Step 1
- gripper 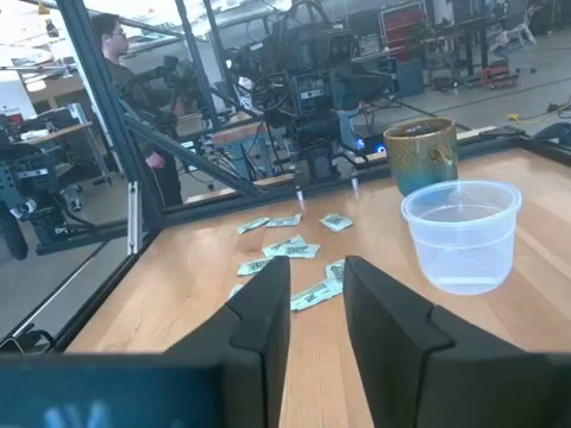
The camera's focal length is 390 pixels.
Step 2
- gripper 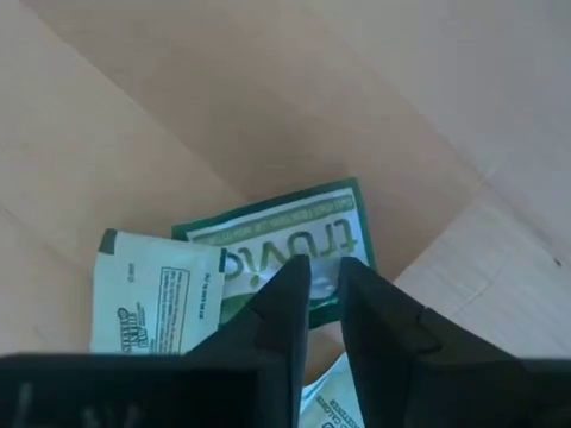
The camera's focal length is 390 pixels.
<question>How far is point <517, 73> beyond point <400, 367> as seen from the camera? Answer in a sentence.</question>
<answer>In this image, point <517, 73> is behind point <400, 367> by roughly 3.0 cm.</answer>
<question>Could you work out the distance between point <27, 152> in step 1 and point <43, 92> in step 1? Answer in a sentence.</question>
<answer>In the real scene, point <27, 152> in step 1 and point <43, 92> in step 1 are separated by 393.1 cm, point to point.</answer>
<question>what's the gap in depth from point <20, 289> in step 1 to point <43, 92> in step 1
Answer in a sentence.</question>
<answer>Relative to point <20, 289> in step 1, point <43, 92> in step 1 is further back by 148.2 cm.</answer>
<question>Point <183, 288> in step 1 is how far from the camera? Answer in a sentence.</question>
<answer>The camera is separated from point <183, 288> in step 1 by 55.3 cm.</answer>
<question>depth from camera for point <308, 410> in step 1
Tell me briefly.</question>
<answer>Point <308, 410> in step 1 sits 29.9 cm from the camera.</answer>
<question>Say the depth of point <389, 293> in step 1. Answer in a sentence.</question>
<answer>The distance from the camera to point <389, 293> in step 1 is 8.0 cm.</answer>
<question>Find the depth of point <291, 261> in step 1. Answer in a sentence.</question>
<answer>Point <291, 261> in step 1 lies at roughly 54.1 cm from the camera.</answer>
